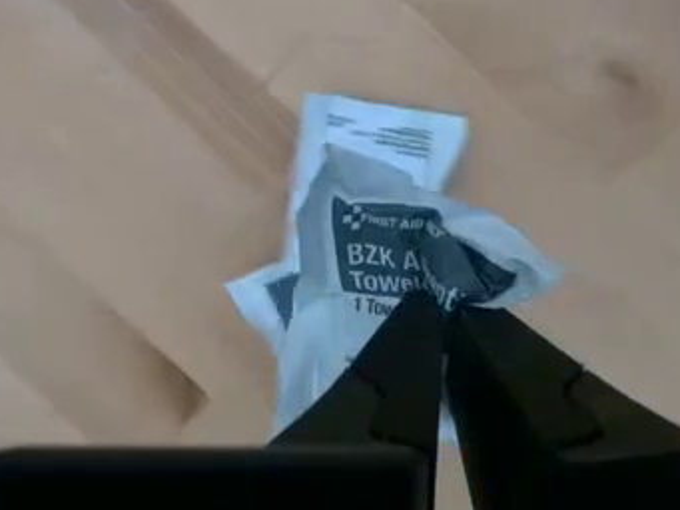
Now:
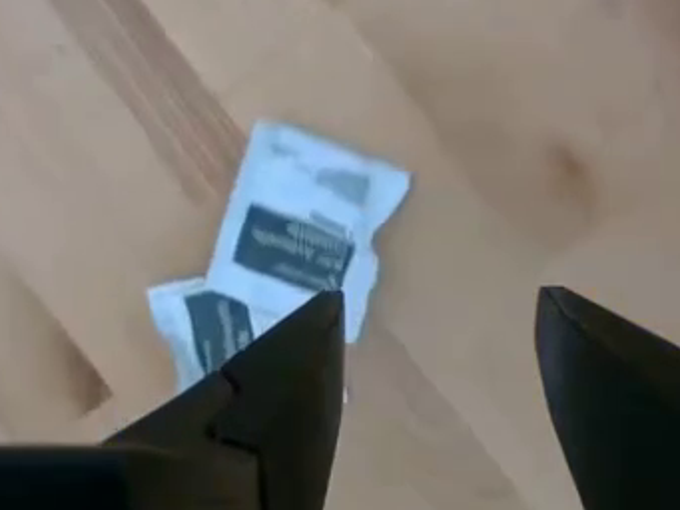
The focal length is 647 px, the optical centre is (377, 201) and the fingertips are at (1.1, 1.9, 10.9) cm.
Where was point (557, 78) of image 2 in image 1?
out of view
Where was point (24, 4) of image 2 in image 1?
[60, 32]
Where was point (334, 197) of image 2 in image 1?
[397, 155]
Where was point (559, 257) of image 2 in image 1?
[629, 170]
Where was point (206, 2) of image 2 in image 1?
out of view
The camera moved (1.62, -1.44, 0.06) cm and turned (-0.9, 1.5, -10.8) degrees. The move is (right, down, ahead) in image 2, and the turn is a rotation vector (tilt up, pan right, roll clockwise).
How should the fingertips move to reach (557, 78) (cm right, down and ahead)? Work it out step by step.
Match in image 1: out of view, so can't triangulate
Depth ≈ 18.1 cm
Right of the camera = (x − centre x) × depth ÷ focal length = (557 − 377) × 18.1 ÷ 647 = 5.0 cm
Down from the camera = (y − centre y) × depth ÷ focal length = (78 − 201) × 18.1 ÷ 647 = -3.4 cm
Offset = (right, down, depth) − fingertips = (5.0, -3.4, 18.1) − (1.1, 1.9, 10.9) = (3.9, -5.3, 7.2) cm
Would closing now pinch that exact spot? no
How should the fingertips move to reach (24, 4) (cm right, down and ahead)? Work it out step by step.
Match in image 1: (60, 32)
Lens distortion: small
Without the rotation = (60, 32) rotated by (0.9, -1.5, 10.8) degrees = (76, -40)
Disparity in x = 76 − 24 = 52 px
Pixels from centre = 76 − 377 = -301 px
Depth = (focal length × move right − pixels from centre × move ahead) ÷ disparity = (647 × 1.62 − (-301) × 0.06) ÷ 52 = (1048.14 − (-18.06)) ÷ 52 = 1066.2 ÷ 52 = 20.5 cm
Right of the camera = (x − centre x) × depth ÷ focal length = (24 − 377) × 20.5 ÷ 647 = -11.2 cm
Down from the camera = (y − centre y) × depth ÷ focal length = (4 − 201) × 20.5 ÷ 647 = -6.2 cm
Offset = (right, down, depth) − fingertips = (-11.2, -6.2, 20.5) − (1.1, 1.9, 10.9) = (-12.3, -8.1, 9.6) cm
Would closing now pinch that exact spot? no
